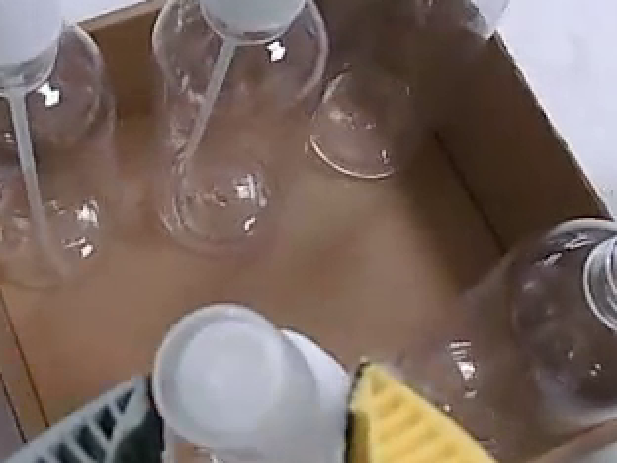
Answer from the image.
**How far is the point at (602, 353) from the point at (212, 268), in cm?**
12.3

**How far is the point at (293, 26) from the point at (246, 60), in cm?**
1.2

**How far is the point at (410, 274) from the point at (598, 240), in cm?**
10.6

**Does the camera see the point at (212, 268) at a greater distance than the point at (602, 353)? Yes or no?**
Yes

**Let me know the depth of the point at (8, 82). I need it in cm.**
17.3

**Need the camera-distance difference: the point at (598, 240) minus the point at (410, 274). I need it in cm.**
-10.3

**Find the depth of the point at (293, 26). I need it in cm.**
18.8

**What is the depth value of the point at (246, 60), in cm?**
18.8

